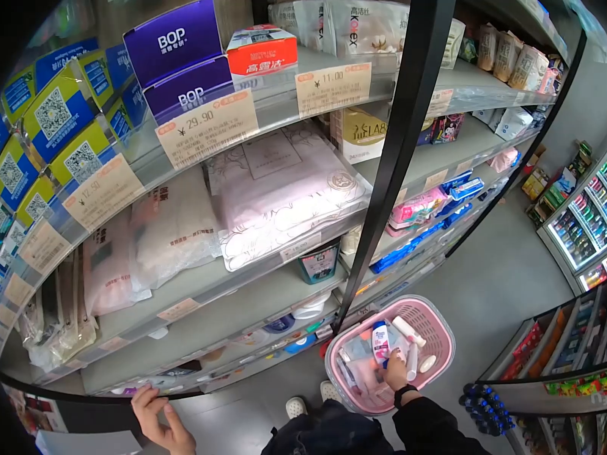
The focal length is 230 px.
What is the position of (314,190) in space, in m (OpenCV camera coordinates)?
(0.012, -0.041, 0.256)

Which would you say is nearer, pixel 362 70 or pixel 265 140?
pixel 362 70

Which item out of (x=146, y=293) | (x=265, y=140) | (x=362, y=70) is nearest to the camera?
(x=362, y=70)

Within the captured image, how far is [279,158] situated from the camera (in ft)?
0.973

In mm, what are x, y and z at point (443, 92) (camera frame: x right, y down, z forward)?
(129, -132, 165)

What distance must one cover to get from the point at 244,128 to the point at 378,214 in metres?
0.180

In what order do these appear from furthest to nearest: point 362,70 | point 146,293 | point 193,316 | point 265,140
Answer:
point 193,316, point 265,140, point 146,293, point 362,70

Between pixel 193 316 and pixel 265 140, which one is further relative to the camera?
pixel 193 316

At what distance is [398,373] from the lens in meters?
0.535

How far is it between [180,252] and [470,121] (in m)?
0.650

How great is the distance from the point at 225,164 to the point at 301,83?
8.82 inches

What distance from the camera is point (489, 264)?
3.854 feet

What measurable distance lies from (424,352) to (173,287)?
900mm

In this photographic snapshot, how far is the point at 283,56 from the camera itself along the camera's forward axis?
0.122 m

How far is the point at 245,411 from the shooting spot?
1084 mm

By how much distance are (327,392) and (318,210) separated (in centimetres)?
122.5

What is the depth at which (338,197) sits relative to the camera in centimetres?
25.4

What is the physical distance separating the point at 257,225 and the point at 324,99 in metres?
0.150

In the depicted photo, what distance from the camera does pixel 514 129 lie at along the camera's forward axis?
0.341 metres

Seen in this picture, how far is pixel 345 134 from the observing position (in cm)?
29.3

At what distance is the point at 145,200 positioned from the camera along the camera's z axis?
0.894 feet

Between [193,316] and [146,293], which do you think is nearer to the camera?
[146,293]

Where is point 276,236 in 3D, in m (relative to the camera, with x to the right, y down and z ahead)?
(-0.030, 0.009, 0.259)
